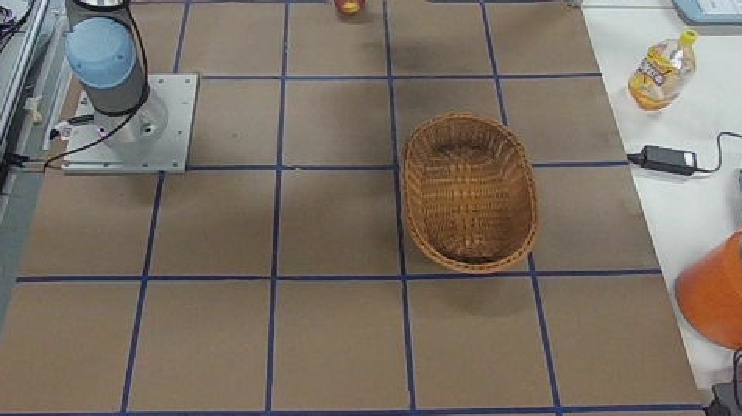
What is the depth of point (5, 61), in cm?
218.2
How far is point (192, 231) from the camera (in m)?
1.11
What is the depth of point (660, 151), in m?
1.25
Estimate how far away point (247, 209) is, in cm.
113.4
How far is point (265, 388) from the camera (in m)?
0.96
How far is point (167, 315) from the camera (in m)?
1.03
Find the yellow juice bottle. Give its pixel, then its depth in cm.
(664, 69), 125.7 cm
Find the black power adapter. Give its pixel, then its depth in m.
(664, 159), 1.252 m
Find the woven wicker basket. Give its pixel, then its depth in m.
(471, 181), 1.139 m
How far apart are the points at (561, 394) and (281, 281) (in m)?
0.52
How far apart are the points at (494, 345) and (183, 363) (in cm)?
53.8
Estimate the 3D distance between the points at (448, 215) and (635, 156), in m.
0.48
